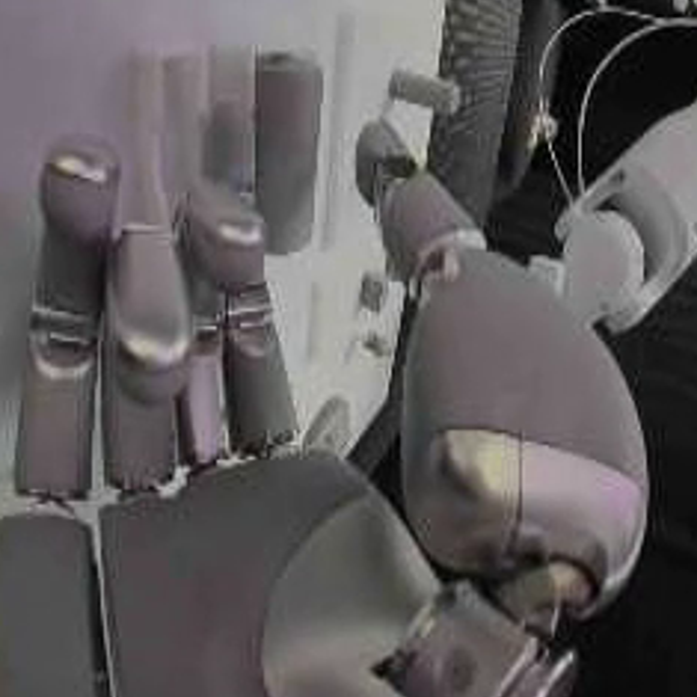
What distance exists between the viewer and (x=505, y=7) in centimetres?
45.6

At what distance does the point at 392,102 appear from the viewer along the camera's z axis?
0.761 feet

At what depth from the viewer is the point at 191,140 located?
0.401ft

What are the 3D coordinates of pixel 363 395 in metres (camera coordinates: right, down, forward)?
(0.015, 0.037, 0.392)

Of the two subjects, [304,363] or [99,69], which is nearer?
[99,69]

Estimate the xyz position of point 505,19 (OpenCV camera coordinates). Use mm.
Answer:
(246, -368, 469)

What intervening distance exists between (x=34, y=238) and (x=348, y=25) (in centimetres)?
16.5

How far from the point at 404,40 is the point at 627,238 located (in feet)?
0.80

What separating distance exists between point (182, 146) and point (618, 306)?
14.12 inches

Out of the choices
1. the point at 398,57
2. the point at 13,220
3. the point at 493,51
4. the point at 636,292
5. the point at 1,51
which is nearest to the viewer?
the point at 1,51

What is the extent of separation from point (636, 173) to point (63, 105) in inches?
17.66

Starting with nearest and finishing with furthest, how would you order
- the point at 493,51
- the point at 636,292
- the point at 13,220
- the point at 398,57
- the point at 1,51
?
1. the point at 1,51
2. the point at 13,220
3. the point at 398,57
4. the point at 636,292
5. the point at 493,51

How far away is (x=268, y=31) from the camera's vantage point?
13.4 centimetres

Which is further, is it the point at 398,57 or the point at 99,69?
the point at 398,57

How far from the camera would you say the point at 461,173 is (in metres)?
0.46

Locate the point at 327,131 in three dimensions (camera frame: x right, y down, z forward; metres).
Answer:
(-0.010, -0.091, 0.193)

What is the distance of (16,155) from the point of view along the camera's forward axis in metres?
0.08

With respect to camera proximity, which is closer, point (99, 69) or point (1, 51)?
point (1, 51)

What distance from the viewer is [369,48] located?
0.19m

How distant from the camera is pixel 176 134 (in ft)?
0.38

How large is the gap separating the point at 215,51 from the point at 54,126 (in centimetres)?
6.2

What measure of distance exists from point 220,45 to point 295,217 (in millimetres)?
60

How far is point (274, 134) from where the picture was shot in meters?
0.13
